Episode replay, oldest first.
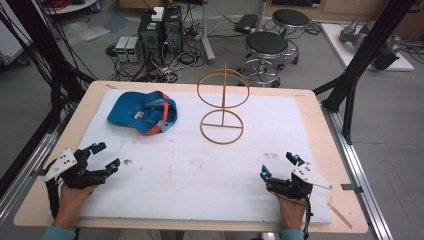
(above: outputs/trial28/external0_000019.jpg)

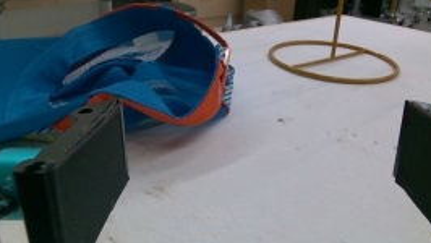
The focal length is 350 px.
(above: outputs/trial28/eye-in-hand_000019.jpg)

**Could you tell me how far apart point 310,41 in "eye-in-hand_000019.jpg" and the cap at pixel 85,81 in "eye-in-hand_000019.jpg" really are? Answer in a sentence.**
It comes to 0.344 meters.

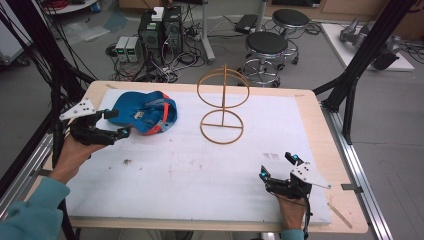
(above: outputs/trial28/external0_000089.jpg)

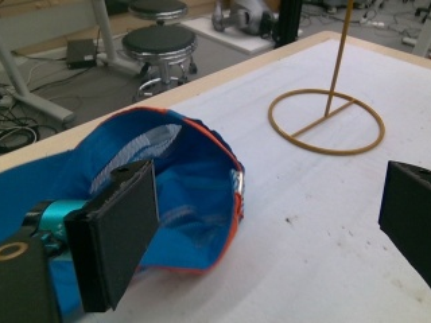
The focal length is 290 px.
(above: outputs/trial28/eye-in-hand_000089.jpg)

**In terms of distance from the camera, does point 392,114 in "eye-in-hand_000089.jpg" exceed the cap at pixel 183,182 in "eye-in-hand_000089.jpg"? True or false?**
True.

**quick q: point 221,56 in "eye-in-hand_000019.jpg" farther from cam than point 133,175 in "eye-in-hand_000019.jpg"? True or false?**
True.

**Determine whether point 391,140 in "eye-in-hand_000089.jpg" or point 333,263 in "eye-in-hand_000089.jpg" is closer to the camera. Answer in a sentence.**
I'd say point 333,263 in "eye-in-hand_000089.jpg".

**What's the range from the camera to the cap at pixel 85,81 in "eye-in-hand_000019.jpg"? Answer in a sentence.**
The cap at pixel 85,81 in "eye-in-hand_000019.jpg" sits about 0.288 meters away.

